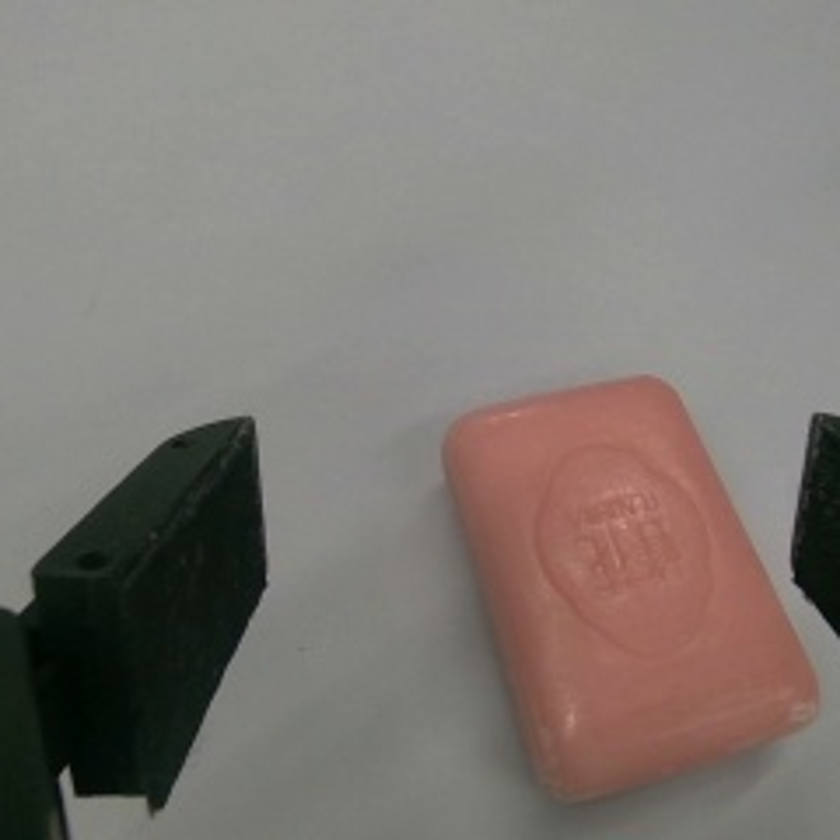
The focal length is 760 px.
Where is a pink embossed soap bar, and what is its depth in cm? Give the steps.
Position in the image: (656, 659)
Edges: (576, 390), (686, 766)
Apparent span = √((686 − 576)² + (766 − 390)²) = 392 px
True span ≈ 7.5 cm
Depth = focal length × true span / apparent span = 760 × 7.5 / 392 = 14.5 cm
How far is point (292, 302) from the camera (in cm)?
20.8
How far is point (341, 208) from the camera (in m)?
0.226
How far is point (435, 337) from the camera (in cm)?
20.3
